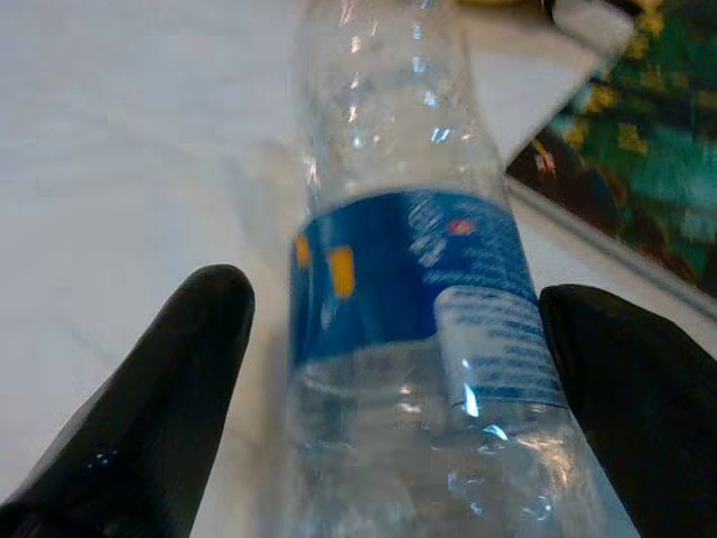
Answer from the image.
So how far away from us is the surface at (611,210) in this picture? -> 13.6 cm from the camera.
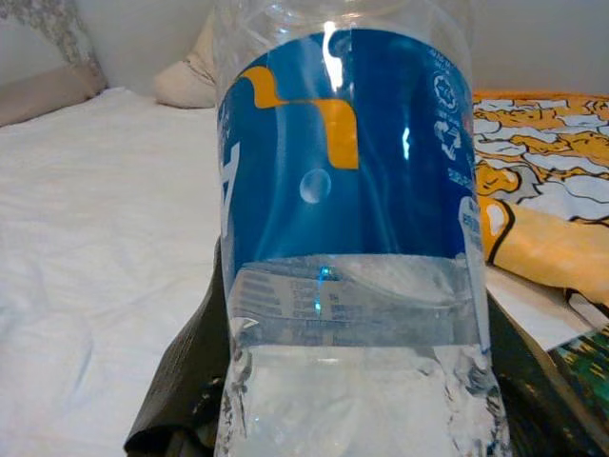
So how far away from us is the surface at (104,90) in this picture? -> 119.4 cm from the camera.
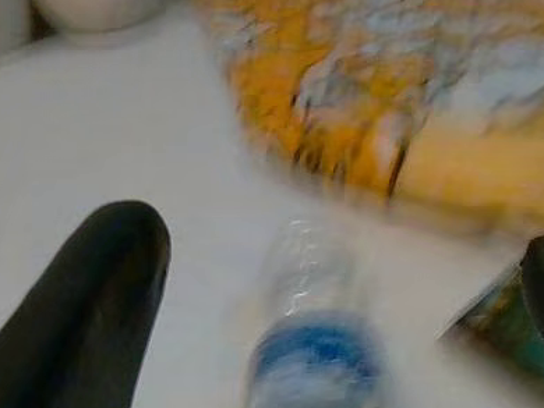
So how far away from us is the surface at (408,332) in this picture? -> 30.3 cm from the camera.
